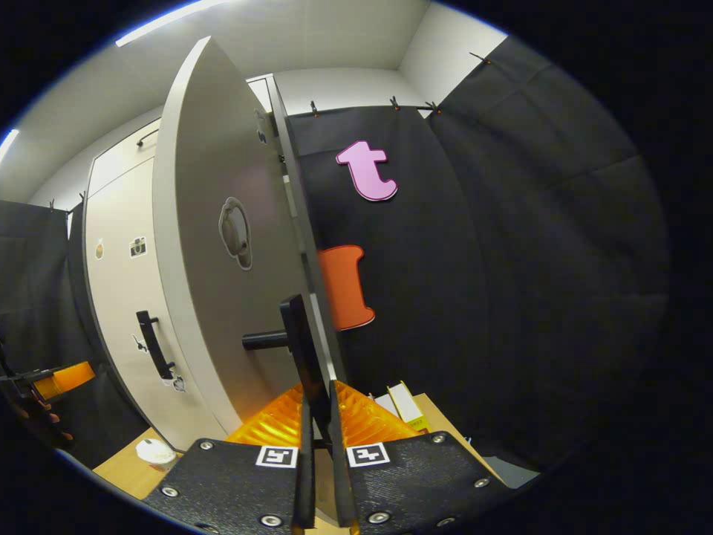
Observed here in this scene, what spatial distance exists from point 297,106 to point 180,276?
1145 mm

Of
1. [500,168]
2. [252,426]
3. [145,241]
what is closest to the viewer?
[252,426]

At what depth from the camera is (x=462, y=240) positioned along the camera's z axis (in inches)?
31.74

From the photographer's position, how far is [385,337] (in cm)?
74.9

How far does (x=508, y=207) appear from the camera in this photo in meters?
0.663

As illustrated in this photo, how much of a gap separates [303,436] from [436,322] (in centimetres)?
77.4

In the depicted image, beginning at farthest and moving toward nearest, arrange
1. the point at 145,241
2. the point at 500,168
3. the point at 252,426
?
the point at 500,168 > the point at 145,241 > the point at 252,426

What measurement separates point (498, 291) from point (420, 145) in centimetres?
68.3

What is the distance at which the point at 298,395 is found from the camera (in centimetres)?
11.0

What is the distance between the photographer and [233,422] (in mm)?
82

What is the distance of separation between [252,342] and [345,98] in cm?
122.9

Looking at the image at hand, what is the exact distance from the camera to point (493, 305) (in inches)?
30.02

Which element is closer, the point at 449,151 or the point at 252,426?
the point at 252,426

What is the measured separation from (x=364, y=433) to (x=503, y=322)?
0.844 metres

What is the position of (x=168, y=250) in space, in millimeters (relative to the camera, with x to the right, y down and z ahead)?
(-82, -10, 81)

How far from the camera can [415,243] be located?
78.8cm

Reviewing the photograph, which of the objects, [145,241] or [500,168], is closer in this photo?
[145,241]

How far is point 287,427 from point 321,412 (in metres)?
0.028

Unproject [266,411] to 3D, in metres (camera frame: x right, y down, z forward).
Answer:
(-0.041, 0.081, 0.091)

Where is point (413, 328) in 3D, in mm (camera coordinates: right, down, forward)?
(196, 229, 763)

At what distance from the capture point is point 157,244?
0.264 ft

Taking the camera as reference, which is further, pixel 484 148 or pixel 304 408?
pixel 484 148

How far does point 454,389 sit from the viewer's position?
0.753 meters
